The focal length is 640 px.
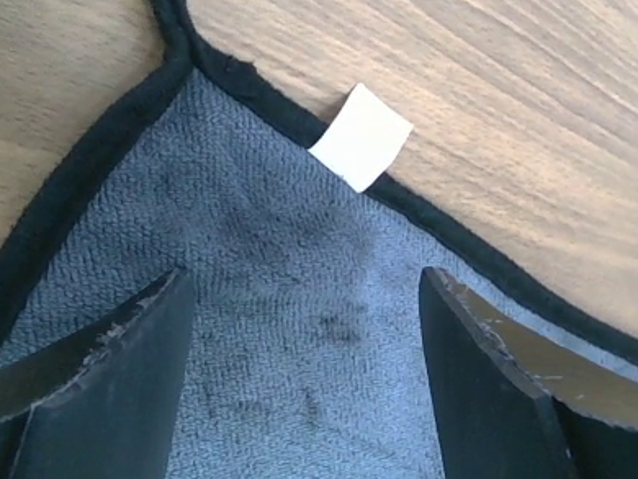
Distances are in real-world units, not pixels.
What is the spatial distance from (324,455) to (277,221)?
0.227 feet

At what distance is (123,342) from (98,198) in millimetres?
54

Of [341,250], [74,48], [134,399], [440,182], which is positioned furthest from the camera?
[440,182]

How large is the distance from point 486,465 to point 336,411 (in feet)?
0.290

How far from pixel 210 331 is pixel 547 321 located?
133mm

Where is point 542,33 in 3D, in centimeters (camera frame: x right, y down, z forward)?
(7.9, -7.3, 22.2)

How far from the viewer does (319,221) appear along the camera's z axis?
174mm

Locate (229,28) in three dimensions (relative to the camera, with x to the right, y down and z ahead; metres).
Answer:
(-0.023, -0.053, 0.157)

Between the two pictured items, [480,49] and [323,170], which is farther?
[480,49]

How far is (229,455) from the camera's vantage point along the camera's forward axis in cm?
16.7

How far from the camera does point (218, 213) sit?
0.157m

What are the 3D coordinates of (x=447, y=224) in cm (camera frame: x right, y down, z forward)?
(4.1, -0.5, 20.2)

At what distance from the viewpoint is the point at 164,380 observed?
0.405 ft

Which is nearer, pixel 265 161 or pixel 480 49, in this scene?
pixel 265 161

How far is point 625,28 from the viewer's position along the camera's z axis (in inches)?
9.84

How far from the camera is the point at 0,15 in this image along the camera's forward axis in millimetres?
128

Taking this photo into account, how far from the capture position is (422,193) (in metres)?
0.197

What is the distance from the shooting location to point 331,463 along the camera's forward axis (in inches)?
7.27

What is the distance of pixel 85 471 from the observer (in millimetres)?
82

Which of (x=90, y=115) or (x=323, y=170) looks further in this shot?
(x=323, y=170)

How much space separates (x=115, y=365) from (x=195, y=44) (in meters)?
0.086

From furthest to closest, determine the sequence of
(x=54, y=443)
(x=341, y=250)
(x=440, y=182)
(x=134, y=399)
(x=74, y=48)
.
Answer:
(x=440, y=182)
(x=341, y=250)
(x=74, y=48)
(x=134, y=399)
(x=54, y=443)

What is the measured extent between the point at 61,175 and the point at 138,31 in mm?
38
